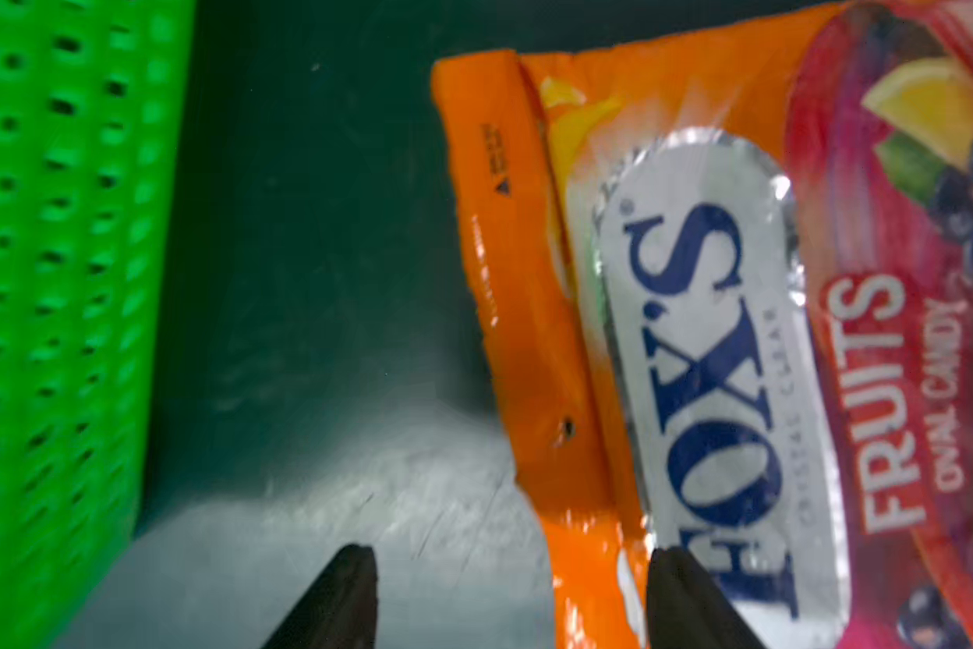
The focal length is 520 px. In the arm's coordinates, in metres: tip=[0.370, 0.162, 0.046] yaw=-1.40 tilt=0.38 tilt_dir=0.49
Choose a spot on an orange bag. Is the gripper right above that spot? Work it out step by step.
Orange bag: at (544, 310)
Where the gripper would land: (524, 493)
Gap right in the image ~ 0.005 m
Gap up in the image ~ 0.046 m
Image right, in the arm's axes = (cos(yaw), sin(yaw)) = (cos(-1.40), sin(-1.40)) = (0.170, -0.985)
Image up, in the arm's axes = (-sin(yaw), cos(yaw)) = (0.985, 0.170)
Move = gap right * image right + gap up * image up = 0.005 * (0.170, -0.985) + 0.046 * (0.985, 0.170) = (0.046, 0.003) m
New position = tip + move = (0.370, 0.162) + (0.046, 0.003) = (0.416, 0.165) m
Distance to move = sqrt(0.046**2 + 0.003**2) = 0.046 m
Lined up (within 0.02 m)? 0.046 >= 0.02, so no
